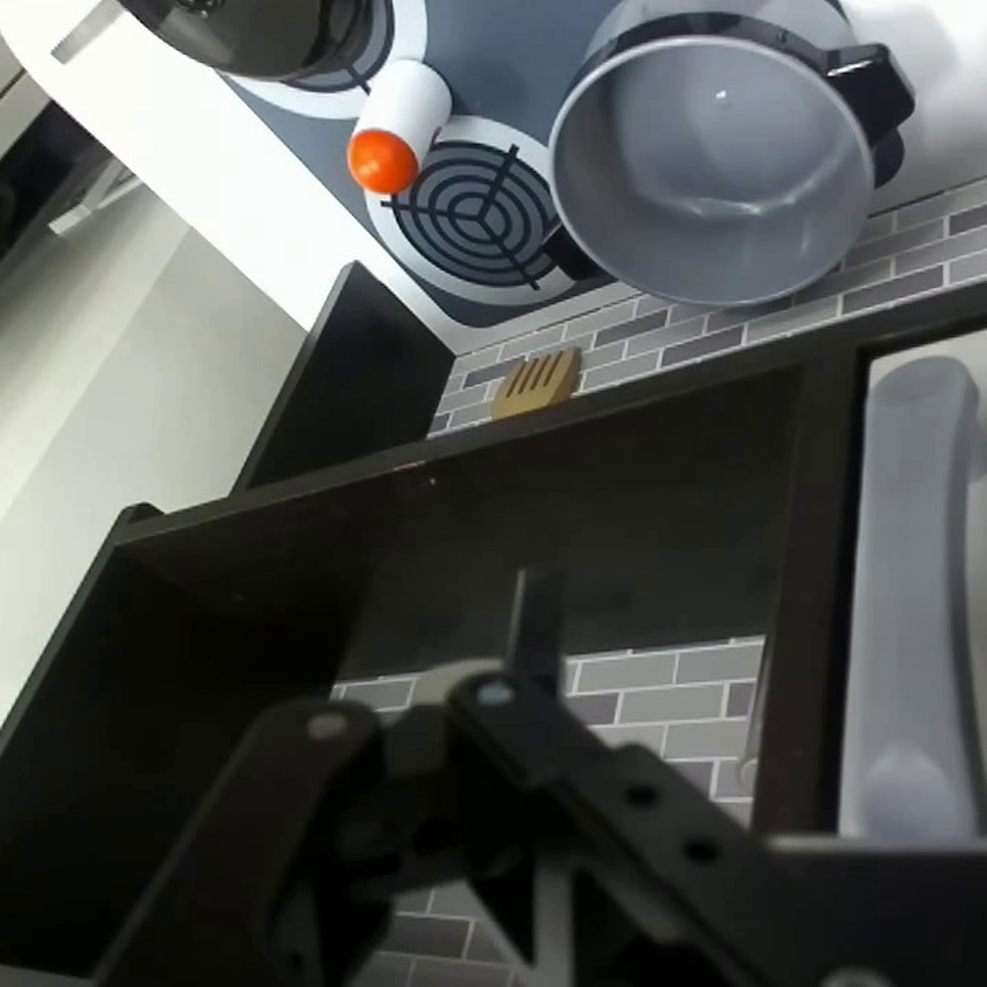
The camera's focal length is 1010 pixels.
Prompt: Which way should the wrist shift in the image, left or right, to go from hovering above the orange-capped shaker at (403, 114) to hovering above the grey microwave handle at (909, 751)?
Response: Right

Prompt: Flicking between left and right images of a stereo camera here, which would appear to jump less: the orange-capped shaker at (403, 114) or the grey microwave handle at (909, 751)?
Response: The orange-capped shaker

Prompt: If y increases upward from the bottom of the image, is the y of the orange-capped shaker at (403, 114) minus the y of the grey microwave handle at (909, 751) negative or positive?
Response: Positive

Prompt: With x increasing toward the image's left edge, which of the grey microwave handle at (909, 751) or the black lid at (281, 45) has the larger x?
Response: The black lid

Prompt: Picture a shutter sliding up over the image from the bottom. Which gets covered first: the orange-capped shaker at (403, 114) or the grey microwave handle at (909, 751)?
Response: The grey microwave handle

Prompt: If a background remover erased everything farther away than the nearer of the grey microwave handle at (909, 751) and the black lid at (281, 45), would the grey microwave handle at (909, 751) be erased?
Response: No

